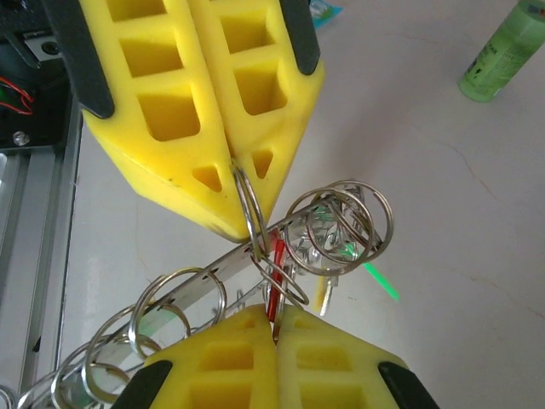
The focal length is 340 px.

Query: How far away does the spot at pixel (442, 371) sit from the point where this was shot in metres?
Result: Roughly 0.261 metres
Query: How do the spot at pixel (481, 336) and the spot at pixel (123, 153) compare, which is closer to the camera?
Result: The spot at pixel (123, 153)
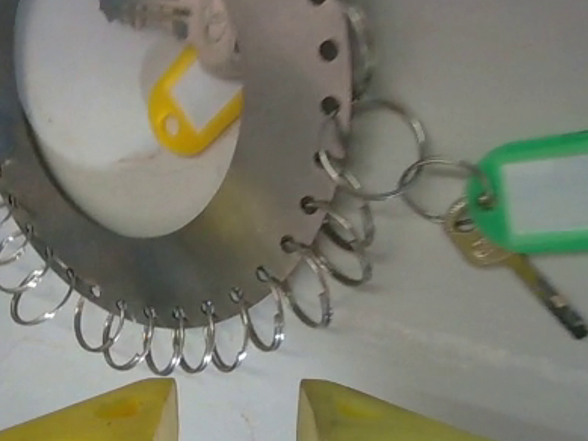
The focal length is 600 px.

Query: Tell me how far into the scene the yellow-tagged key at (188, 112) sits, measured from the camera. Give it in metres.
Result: Roughly 0.150 metres
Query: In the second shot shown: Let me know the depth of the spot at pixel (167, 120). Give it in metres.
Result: Roughly 0.154 metres
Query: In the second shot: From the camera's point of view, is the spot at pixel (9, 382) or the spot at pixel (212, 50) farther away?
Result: The spot at pixel (9, 382)
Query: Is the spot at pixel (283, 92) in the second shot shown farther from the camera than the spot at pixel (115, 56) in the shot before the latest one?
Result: Yes
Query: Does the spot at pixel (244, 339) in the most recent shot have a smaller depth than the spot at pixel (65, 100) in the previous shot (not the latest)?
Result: Yes
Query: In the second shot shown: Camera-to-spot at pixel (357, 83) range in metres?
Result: Roughly 0.126 metres
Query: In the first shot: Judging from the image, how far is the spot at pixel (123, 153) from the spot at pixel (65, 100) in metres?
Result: Roughly 0.350 metres
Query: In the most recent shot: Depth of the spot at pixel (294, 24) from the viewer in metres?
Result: Roughly 0.127 metres
